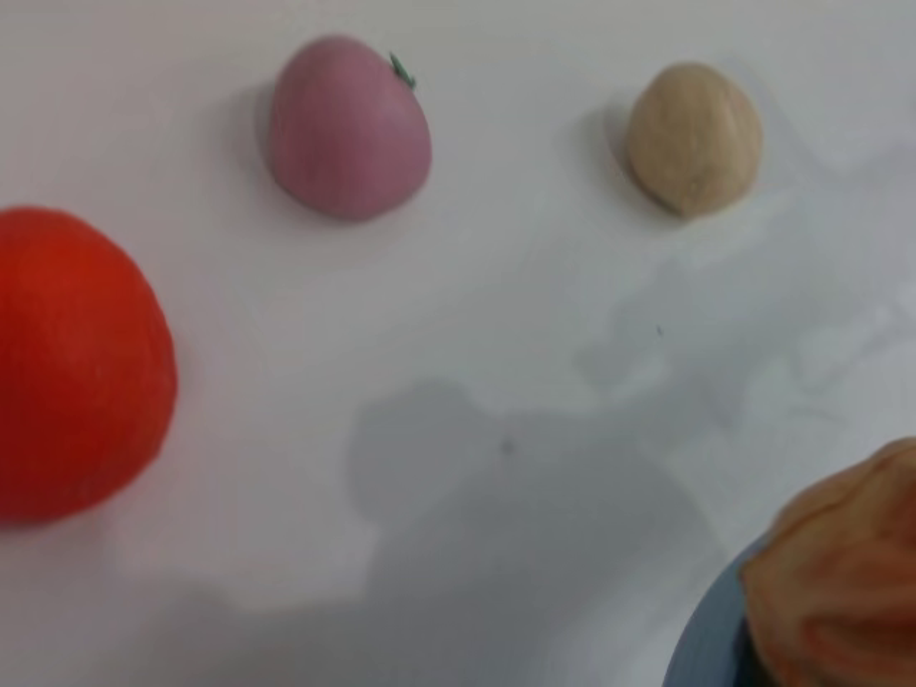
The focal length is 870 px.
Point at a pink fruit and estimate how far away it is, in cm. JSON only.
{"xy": [351, 146], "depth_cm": 29.8}
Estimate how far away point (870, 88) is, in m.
0.494
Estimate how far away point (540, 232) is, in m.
0.366
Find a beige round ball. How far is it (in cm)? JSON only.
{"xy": [694, 136], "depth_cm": 36.7}
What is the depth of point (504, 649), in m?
0.289
